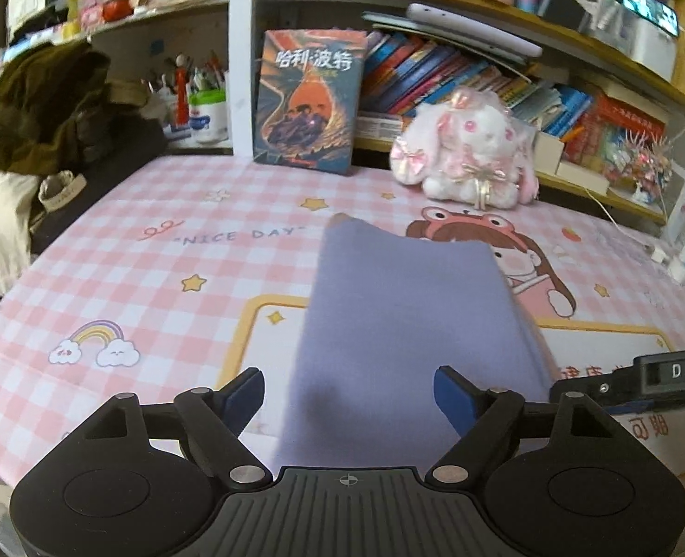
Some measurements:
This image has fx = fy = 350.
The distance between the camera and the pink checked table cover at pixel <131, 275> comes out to 0.317 meters.
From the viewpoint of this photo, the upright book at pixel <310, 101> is 0.480 meters away.
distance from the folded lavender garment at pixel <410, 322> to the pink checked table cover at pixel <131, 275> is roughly 0.283 meters
